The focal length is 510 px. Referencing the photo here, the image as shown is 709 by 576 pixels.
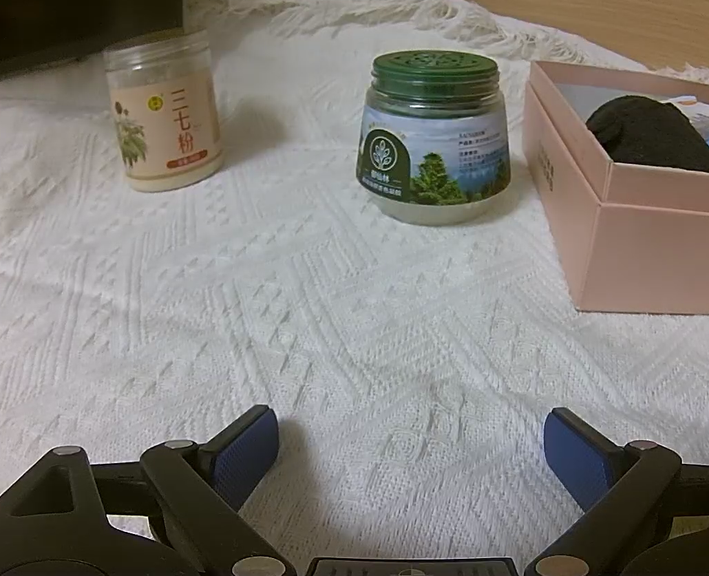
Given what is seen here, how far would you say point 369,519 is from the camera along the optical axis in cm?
14.3

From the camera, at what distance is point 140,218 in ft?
1.02

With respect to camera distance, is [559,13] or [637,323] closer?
[637,323]

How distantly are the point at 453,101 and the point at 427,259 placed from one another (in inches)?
3.21

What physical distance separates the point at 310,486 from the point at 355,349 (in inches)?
2.57

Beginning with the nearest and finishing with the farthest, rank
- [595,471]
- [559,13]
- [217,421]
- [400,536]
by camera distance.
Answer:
[595,471] → [400,536] → [217,421] → [559,13]

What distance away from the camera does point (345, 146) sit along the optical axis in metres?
0.37

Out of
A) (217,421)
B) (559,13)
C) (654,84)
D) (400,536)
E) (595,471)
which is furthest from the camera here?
(559,13)

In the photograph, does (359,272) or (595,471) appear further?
(359,272)

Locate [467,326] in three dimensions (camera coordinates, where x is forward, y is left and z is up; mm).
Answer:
(211, -47, -16)

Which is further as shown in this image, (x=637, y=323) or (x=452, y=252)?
(x=452, y=252)

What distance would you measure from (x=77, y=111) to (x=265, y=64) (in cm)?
17.1

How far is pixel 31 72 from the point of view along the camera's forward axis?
0.47m

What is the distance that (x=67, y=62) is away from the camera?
0.45 metres

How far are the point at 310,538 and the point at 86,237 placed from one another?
0.25 metres

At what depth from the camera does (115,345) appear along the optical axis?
0.705 ft

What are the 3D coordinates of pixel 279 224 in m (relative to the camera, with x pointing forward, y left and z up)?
(0.292, 0.043, 0.036)

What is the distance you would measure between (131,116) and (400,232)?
7.81 inches

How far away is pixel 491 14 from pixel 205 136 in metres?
0.26

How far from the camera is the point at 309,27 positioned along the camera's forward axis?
418 mm

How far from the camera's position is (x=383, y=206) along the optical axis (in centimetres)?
28.5

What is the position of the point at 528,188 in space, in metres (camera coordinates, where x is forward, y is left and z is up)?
(0.310, -0.109, 0.064)

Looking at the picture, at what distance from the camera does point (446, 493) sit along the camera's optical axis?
148 millimetres
